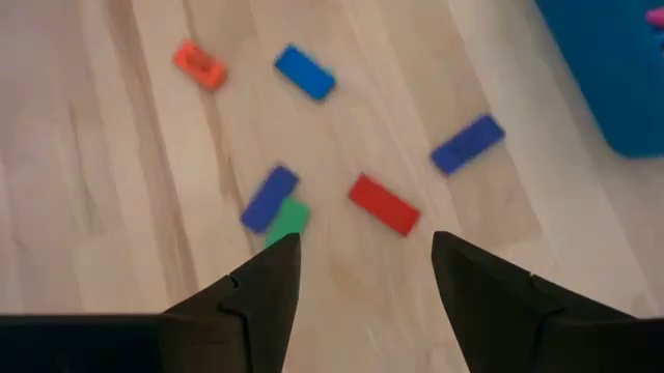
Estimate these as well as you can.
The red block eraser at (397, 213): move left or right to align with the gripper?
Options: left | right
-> left
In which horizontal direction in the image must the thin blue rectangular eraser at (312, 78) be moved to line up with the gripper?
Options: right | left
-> right
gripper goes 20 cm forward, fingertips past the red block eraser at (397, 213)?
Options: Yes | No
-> Yes
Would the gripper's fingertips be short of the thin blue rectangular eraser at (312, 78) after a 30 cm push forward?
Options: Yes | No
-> No
